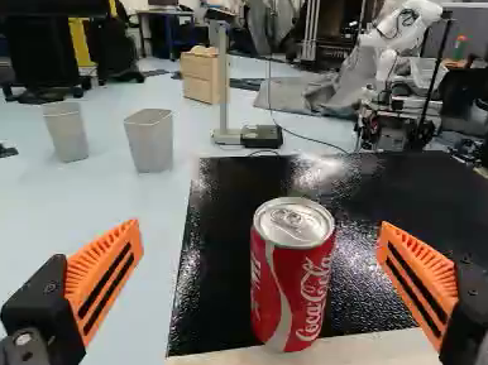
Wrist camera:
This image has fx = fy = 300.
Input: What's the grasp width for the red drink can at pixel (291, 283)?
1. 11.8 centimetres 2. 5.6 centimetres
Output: 2.
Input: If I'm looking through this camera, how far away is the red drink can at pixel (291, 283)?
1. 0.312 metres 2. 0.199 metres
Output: 2.
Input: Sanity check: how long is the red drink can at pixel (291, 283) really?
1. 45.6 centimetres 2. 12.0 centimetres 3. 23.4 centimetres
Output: 2.
